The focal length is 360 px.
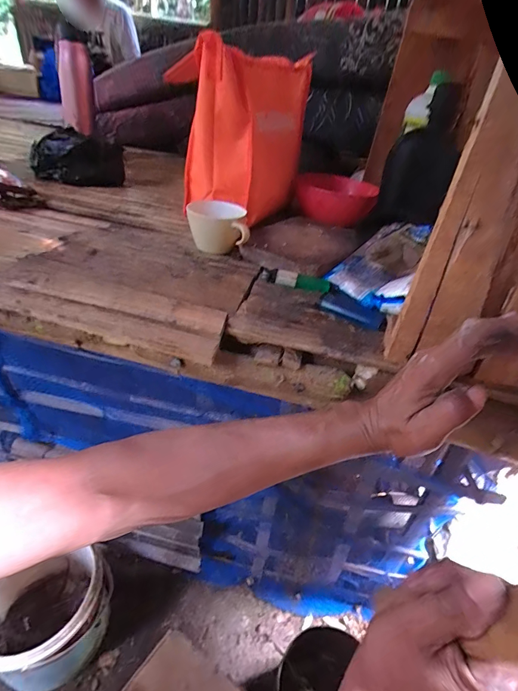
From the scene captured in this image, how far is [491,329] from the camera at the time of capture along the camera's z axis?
0.22 metres

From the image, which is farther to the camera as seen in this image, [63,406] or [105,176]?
[105,176]

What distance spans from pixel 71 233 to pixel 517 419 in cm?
53.1

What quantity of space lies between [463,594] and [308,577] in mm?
596

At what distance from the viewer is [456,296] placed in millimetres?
272

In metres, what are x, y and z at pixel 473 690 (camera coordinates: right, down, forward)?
(0.111, 0.179, 0.188)

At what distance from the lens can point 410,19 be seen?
1.843ft

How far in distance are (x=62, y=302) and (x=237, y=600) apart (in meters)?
0.65

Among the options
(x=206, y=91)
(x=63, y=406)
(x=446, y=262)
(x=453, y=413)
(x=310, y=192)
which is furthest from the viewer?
(x=310, y=192)

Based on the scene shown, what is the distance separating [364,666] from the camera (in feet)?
0.74

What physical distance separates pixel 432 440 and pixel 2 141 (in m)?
1.10

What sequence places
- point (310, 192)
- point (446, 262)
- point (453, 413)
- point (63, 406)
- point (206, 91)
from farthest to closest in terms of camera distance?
point (310, 192) → point (63, 406) → point (206, 91) → point (446, 262) → point (453, 413)

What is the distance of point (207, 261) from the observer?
458 millimetres

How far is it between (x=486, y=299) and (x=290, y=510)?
45.7 centimetres

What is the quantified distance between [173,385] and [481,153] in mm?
395

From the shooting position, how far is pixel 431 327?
289 mm

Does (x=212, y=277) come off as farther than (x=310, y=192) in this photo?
No

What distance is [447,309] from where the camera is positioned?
0.28m

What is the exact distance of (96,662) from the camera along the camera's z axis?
2.032 feet

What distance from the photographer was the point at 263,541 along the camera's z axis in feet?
2.13

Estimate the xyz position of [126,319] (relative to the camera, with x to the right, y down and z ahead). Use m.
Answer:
(-0.120, -0.023, 0.329)

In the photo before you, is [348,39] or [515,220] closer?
[515,220]

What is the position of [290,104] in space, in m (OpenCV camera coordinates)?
(0.052, -0.393, 0.592)
